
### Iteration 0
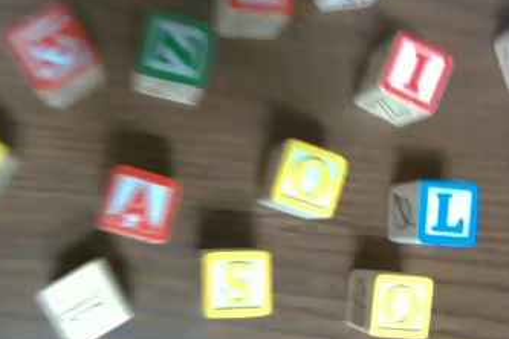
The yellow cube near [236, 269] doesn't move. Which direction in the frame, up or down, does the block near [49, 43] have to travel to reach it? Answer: Down.
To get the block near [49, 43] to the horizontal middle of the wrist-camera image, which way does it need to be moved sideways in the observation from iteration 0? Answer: Right.

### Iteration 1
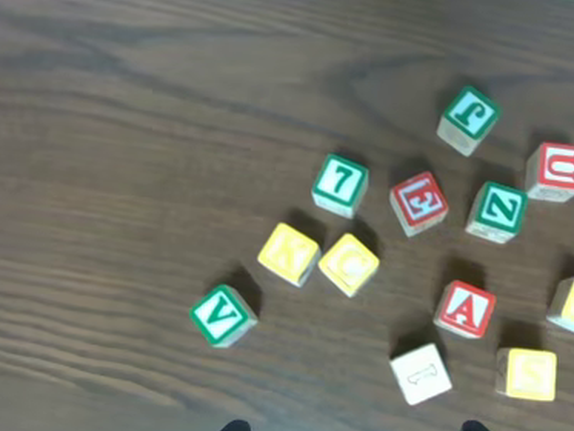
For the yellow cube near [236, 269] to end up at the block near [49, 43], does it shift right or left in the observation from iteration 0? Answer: Left.

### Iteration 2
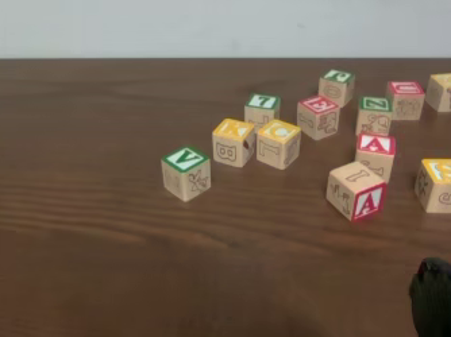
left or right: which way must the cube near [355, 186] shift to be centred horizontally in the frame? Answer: Left.
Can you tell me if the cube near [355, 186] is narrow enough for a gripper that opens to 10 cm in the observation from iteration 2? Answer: Yes.
